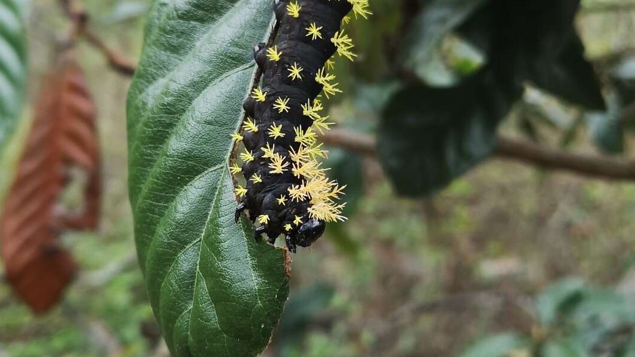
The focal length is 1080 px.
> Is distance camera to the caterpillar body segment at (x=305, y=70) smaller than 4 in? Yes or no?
no
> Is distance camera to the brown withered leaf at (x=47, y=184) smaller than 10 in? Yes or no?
no
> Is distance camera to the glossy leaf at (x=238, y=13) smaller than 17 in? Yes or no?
yes
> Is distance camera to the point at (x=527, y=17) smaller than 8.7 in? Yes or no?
no
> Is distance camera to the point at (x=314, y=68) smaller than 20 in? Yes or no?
yes
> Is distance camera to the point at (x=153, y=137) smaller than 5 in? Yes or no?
no
